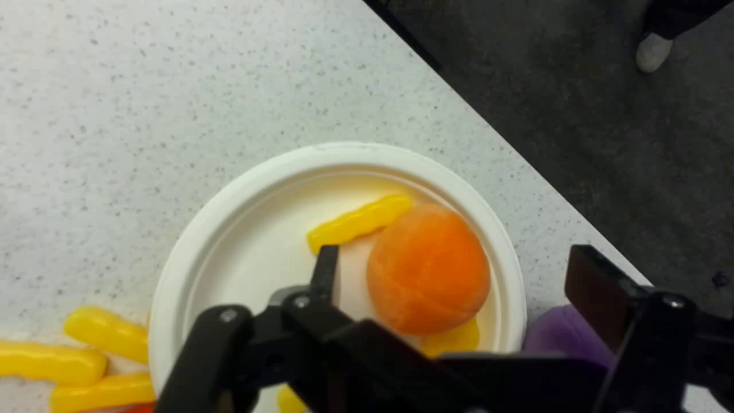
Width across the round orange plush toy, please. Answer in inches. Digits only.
2.0

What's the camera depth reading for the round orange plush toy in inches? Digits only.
6.3

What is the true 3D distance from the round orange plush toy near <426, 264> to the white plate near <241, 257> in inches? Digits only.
3.3

